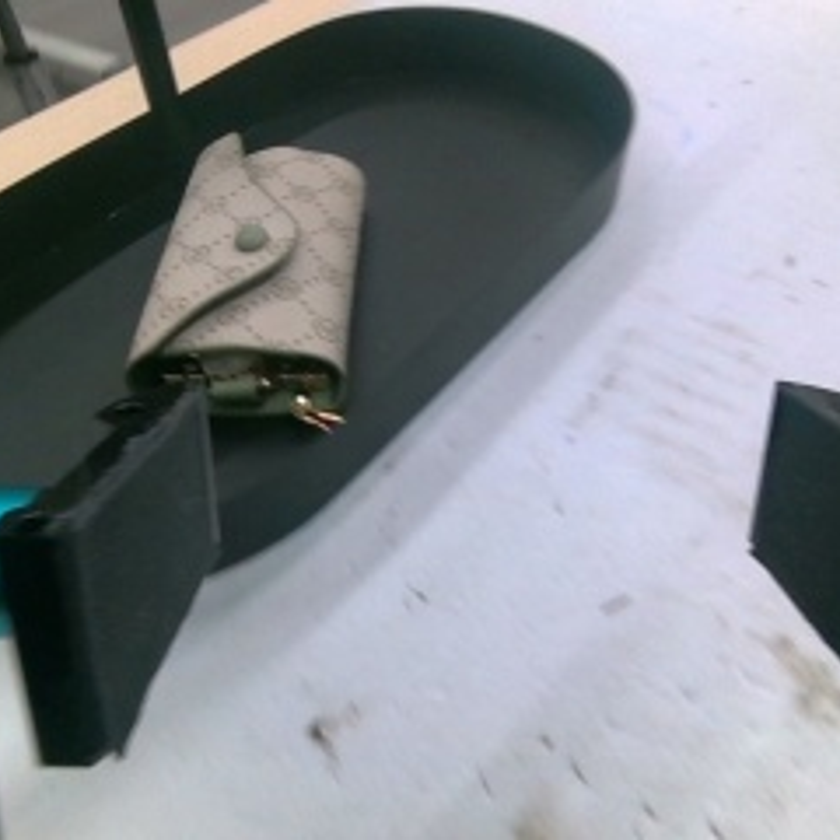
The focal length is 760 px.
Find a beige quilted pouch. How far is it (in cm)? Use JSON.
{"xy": [243, 323], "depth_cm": 21.6}
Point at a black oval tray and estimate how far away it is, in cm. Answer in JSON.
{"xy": [474, 113], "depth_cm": 32.9}
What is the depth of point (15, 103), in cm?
150.7
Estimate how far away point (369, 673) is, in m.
0.180
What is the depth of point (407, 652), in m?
0.183
